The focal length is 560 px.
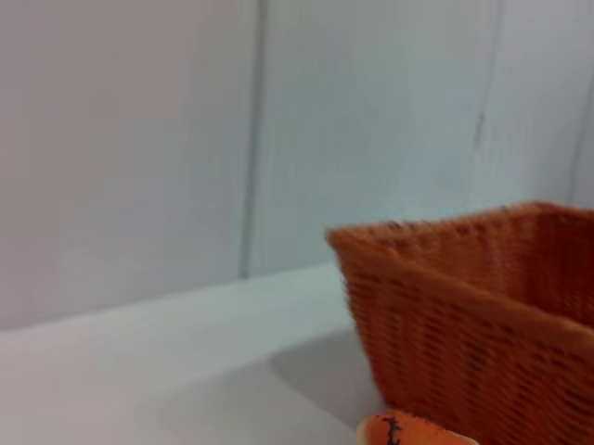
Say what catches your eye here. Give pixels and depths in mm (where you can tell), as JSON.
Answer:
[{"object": "pale wall", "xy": [139, 138], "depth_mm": 487}, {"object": "pastry", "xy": [407, 432]}, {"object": "white table", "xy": [157, 372], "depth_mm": 438}, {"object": "orange basket", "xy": [482, 315]}]

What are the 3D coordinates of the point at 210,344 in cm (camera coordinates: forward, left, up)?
(48.6, 6.9, -10.3)

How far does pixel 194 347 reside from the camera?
0.479 metres

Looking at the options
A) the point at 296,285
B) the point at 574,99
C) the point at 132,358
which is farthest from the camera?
the point at 574,99

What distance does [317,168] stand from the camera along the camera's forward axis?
61.9 cm

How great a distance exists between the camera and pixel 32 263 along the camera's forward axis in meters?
0.463

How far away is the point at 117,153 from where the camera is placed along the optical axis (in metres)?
0.479

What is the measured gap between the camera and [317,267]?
2.212ft

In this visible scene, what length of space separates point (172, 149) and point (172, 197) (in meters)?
0.045

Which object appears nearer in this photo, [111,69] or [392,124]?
[111,69]

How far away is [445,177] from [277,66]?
319 millimetres

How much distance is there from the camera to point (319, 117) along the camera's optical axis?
0.598 metres

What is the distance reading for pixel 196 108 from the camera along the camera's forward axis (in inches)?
20.13

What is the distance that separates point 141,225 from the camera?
0.514m

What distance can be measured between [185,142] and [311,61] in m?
0.156

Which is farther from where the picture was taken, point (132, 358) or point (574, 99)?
point (574, 99)

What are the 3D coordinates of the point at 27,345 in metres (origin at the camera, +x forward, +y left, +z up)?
(0.452, 0.208, -0.096)

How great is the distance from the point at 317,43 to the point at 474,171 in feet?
1.121
